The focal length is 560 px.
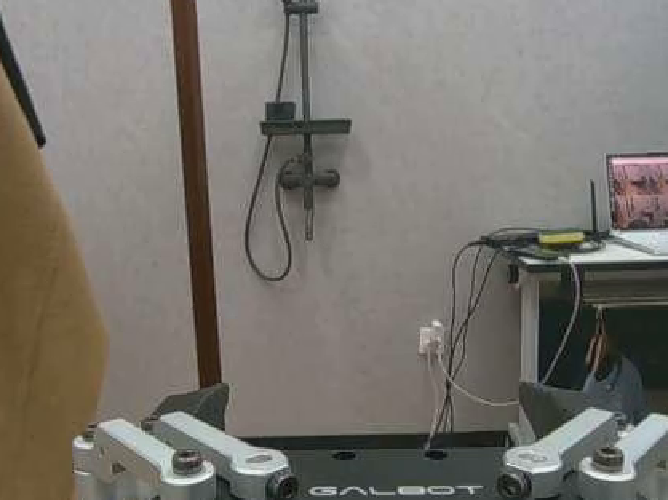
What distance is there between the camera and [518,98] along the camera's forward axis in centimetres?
165.7

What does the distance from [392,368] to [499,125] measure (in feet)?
2.66

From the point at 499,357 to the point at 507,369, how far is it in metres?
0.05

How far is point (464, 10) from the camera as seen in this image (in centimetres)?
162.2

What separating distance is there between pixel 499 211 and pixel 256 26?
2.984 ft

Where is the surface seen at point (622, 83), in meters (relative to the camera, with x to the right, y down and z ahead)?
(0.855, -0.493, 1.654)

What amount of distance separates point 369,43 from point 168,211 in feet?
2.57

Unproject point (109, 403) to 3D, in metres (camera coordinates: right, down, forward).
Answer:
(-0.705, 0.482, 1.742)

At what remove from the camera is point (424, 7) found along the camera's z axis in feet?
5.31

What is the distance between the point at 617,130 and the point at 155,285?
1.48 meters

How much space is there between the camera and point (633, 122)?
1.67 m

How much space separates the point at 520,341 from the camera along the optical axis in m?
1.75

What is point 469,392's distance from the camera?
177.9cm

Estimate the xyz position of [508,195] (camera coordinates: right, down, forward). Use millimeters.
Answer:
(528, -165, 1696)

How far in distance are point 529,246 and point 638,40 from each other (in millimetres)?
745

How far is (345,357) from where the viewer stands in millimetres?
1762

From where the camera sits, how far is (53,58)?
1.63 metres

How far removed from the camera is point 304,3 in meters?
1.56
